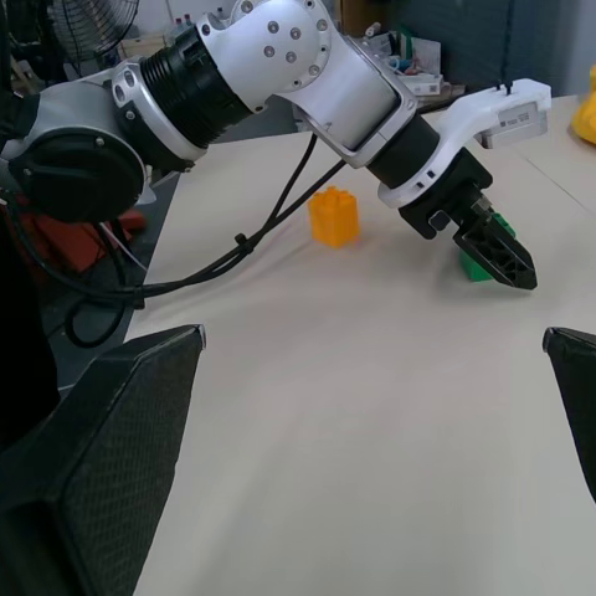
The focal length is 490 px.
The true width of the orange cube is 4.1 cm.
